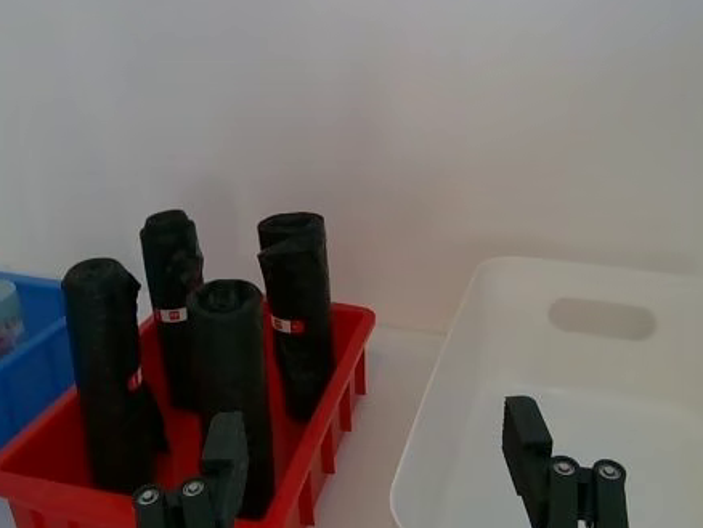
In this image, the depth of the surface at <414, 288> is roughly 613 mm.
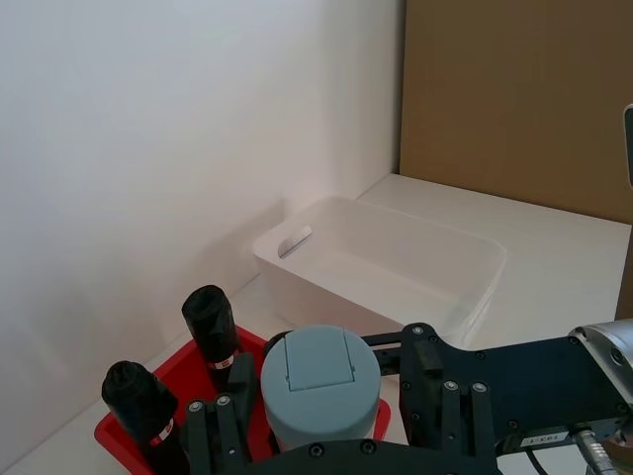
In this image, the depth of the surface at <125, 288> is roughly 476 mm.
